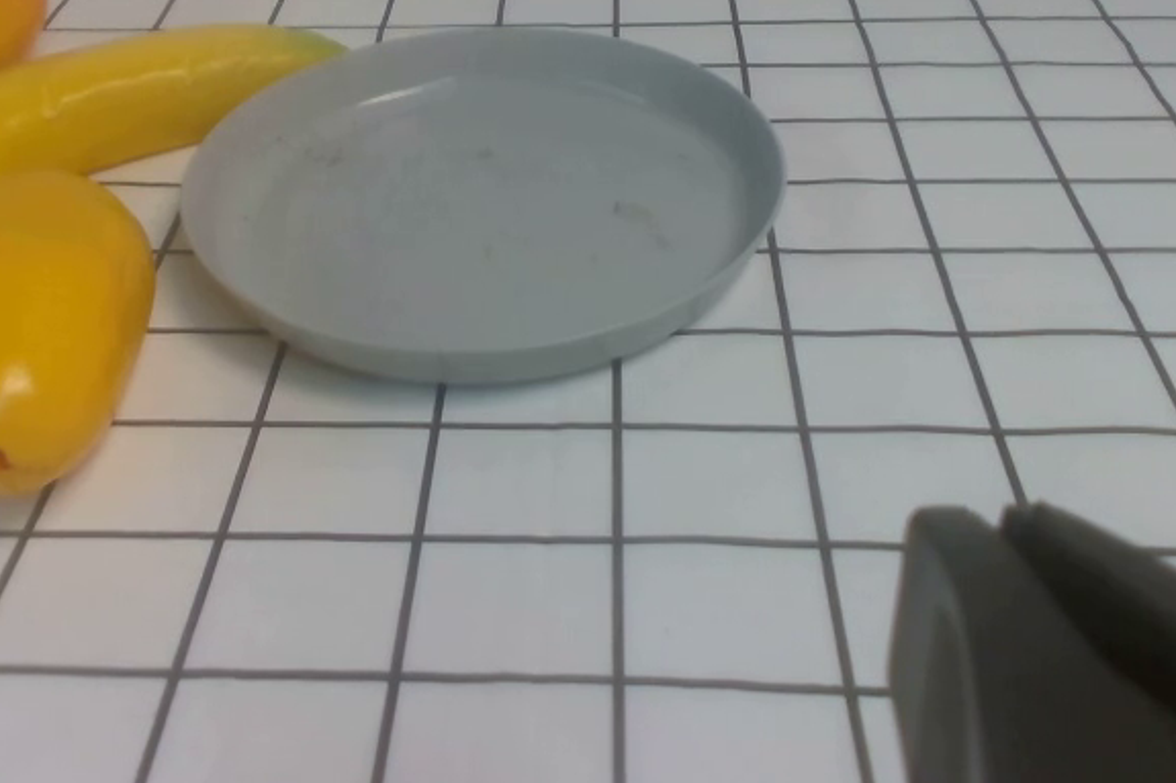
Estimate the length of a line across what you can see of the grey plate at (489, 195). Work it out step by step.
Physical span ~ 18.8 cm
Opposite edges: (183, 206), (780, 206)
Span in pixels = 780 - 183 = 597 px
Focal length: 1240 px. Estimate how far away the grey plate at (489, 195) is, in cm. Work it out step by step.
Depth = focal length * physical span / span in pixels = 1240 * 18.8 / 597 = 39.0 cm
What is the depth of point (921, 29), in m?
0.51
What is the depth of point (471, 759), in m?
0.26
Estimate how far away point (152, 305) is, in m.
0.35
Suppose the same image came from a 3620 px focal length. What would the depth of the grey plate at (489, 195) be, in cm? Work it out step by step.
Depth = focal length * physical span / span in pixels = 3620 * 18.8 / 597 = 114.0 cm
